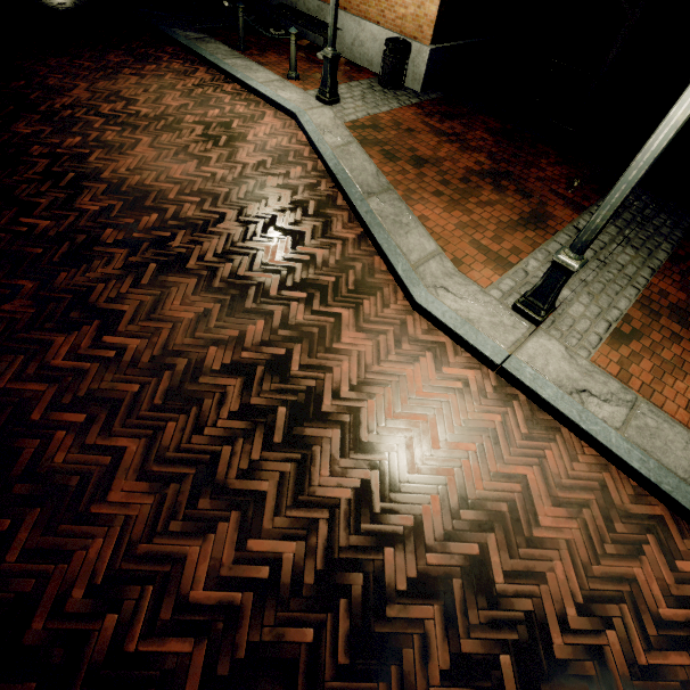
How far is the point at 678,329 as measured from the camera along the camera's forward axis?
4589 millimetres

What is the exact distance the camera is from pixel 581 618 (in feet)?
8.84

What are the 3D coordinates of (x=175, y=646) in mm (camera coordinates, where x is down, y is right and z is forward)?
(1944, -1088, 2370)

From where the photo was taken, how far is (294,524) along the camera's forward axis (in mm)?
2874

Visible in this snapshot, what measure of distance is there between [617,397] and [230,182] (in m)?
5.86

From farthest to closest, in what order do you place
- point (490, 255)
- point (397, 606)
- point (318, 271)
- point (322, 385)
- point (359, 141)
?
1. point (359, 141)
2. point (490, 255)
3. point (318, 271)
4. point (322, 385)
5. point (397, 606)

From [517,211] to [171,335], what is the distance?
5472 millimetres

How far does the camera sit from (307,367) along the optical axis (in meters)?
3.77

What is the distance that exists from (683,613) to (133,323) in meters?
5.47

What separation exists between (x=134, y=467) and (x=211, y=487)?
0.65 m

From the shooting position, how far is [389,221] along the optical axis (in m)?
5.27

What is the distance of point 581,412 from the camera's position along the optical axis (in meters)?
3.62

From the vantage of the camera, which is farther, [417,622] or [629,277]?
[629,277]

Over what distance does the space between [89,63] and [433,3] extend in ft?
23.9

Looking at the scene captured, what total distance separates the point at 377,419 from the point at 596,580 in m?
2.14

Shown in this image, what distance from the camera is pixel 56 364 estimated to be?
137 inches

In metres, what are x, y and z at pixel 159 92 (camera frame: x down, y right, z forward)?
(-5.00, -3.66, 7.29)

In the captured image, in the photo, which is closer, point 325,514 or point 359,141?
point 325,514

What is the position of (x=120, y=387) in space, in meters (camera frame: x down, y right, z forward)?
(0.40, -2.08, 3.41)

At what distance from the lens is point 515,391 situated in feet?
12.7

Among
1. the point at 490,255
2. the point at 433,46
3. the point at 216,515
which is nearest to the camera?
the point at 216,515

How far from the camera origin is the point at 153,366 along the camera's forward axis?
141 inches

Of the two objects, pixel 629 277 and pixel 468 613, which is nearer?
pixel 468 613
